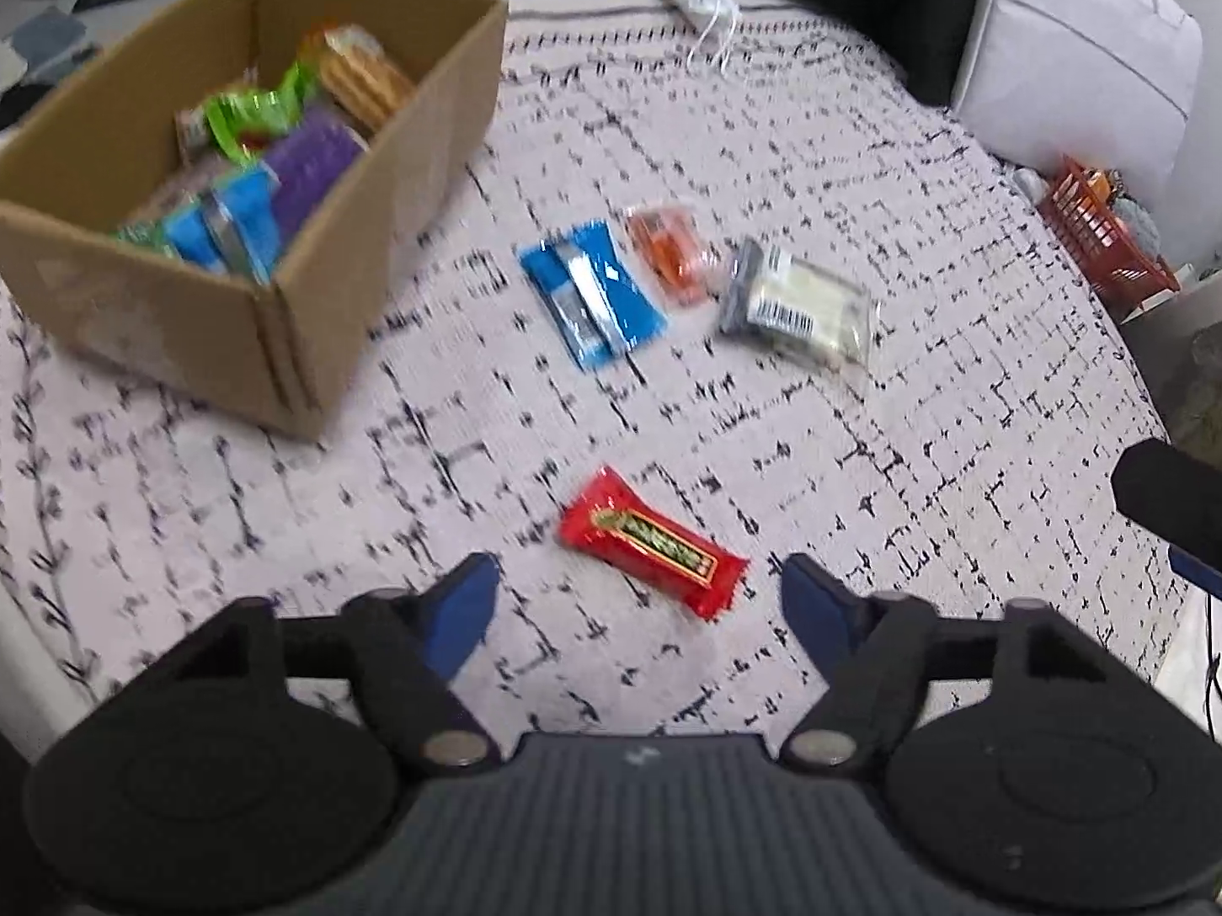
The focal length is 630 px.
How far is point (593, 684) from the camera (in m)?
0.21
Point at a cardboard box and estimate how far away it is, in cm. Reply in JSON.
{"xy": [227, 327], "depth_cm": 14.3}
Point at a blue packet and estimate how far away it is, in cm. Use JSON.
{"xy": [594, 292], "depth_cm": 27.2}
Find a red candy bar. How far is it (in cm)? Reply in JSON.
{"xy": [652, 543], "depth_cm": 22.3}
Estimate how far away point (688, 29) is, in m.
0.42
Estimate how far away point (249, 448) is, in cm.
20.6
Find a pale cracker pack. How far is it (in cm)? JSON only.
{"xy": [803, 306], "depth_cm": 29.9}
